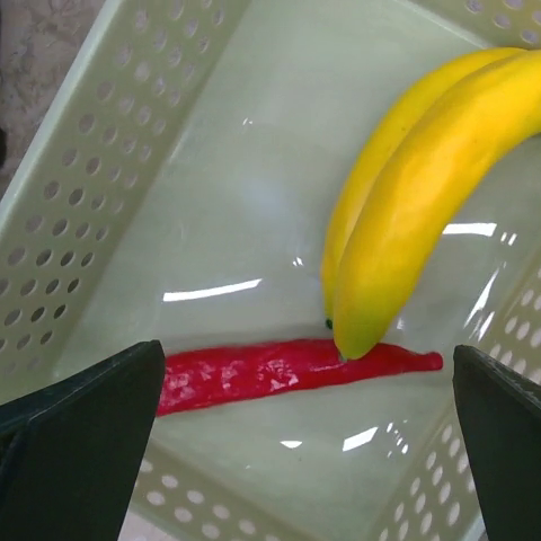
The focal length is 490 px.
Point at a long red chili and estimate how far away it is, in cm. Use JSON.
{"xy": [216, 377], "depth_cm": 23.2}
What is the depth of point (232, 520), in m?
0.251
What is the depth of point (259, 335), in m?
0.256
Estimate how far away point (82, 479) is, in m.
0.099
